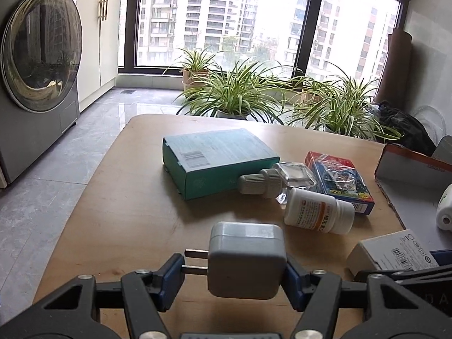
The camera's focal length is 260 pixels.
After flipping this image so left swaps with right, is the white pill bottle at (312, 210) on the right or left?
(1) left
(2) right
Answer:
1
In photo terms, if a rope tied to the white pill bottle at (312, 210) is pulled rightwards, does the white pill bottle at (312, 210) move away from the centre or toward the centre?
(1) toward the centre
(2) away from the centre
Answer:
2
